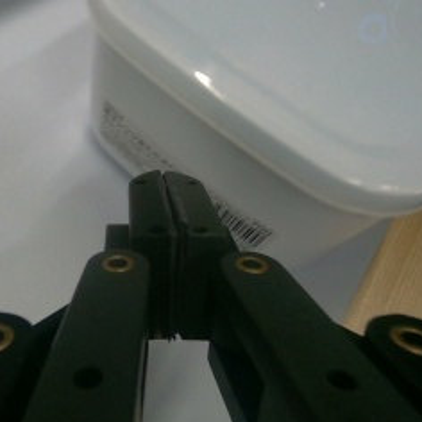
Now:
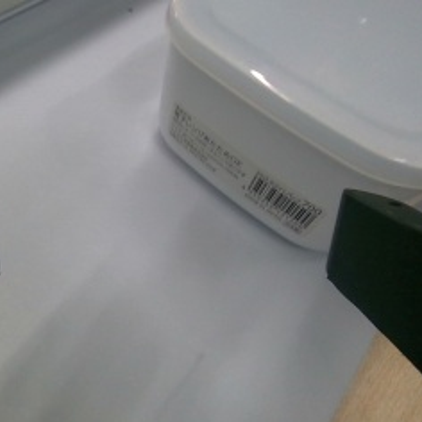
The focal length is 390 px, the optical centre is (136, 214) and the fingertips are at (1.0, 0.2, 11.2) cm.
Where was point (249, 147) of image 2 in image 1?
[189, 156]
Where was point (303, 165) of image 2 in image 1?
[247, 182]
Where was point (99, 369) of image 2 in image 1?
out of view
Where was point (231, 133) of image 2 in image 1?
[165, 140]
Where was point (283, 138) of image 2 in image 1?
[224, 150]
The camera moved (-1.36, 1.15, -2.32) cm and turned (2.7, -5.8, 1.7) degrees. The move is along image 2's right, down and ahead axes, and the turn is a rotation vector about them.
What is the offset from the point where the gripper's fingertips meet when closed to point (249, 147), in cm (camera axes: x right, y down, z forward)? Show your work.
Match in image 1: (189, 156)
Lens distortion: small
Without the rotation = (189, 156) rotated by (-2.7, 5.8, -1.7) degrees = (228, 172)
Disparity in y = 172 - 147 = 25 px
Pixels from centre = 172 - 214 = -42 px
Depth = (focal length * move down - pixels from centre * move ahead) / disparity = (390 * 1.15 - (-42) * (-2.32)) / 25 = (448.5 - 97.44) / 25 = 351.06 / 25 = 14.0 cm
Right of the camera = (x - centre x) * depth / focal length = (249 - 136) * 14.0 / 390 = 4.1 cm
Down from the camera = (y - centre y) * depth / focal length = (147 - 214) * 14.0 / 390 = -2.4 cm
Offset = (right, down, depth) - fingertips = (4.1, -2.4, 14.0) - (1.0, 0.2, 11.2) = (3.1, -2.6, 2.8) cm
Is that point where the fingertips would close? no
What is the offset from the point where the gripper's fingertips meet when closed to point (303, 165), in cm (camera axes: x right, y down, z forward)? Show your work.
Match in image 1: (247, 182)
Lens distortion: small
Without the rotation = (247, 182) rotated by (-2.7, 5.8, -1.7) degrees = (290, 196)
Disparity in y = 196 - 165 = 31 px
Pixels from centre = 196 - 214 = -18 px
Depth = (focal length * move down - pixels from centre * move ahead) / disparity = (390 * 1.15 - (-18) * (-2.32)) / 31 = (448.5 - 41.76) / 31 = 406.74 / 31 = 13.1 cm
Right of the camera = (x - centre x) * depth / focal length = (303 - 136) * 13.1 / 390 = 5.6 cm
Down from the camera = (y - centre y) * depth / focal length = (165 - 214) * 13.1 / 390 = -1.6 cm
Offset = (right, down, depth) - fingertips = (5.6, -1.6, 13.1) - (1.0, 0.2, 11.2) = (4.6, -1.8, 1.9) cm
Is that point where the fingertips would close? no
